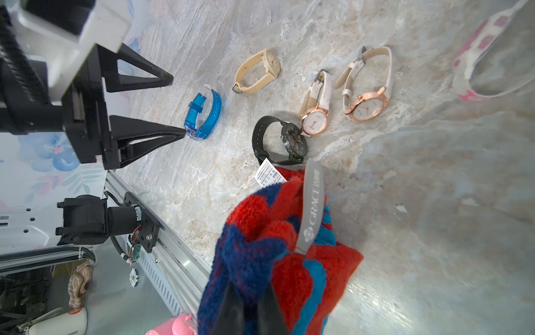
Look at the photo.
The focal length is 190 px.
Next: the blue watch at column 199, row 134 or the black watch at column 294, row 142, which is closer to the camera? -> The black watch, by the look of it.
Would you mind estimating how wide the dial at column 315, row 122 is (centimetres)? -> I'd estimate 2.7 cm.
From the camera's point of view, is the beige watch at column 264, row 56 or the dial at column 315, row 122 farther away? -> The beige watch is the more distant one.
